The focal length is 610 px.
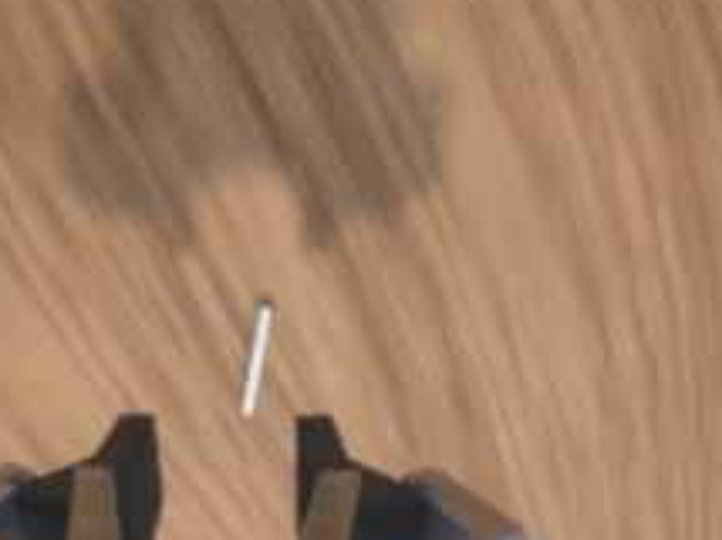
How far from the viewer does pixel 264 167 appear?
170 mm

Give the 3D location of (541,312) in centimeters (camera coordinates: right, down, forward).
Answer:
(6.0, 1.3, 19.7)

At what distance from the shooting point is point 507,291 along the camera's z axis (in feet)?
0.632

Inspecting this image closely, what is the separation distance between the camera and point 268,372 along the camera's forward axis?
190 millimetres

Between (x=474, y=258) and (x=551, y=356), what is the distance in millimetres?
47

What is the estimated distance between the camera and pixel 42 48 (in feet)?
0.488

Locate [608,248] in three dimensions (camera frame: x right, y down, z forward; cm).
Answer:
(8.3, -0.8, 19.3)

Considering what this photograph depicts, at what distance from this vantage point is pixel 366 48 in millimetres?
163

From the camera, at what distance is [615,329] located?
0.204m

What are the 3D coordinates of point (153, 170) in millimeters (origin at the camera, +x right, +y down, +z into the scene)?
(-58, -29, 165)

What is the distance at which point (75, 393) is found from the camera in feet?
0.601

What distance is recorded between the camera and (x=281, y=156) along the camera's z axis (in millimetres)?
169

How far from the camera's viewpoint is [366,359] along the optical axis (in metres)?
0.193
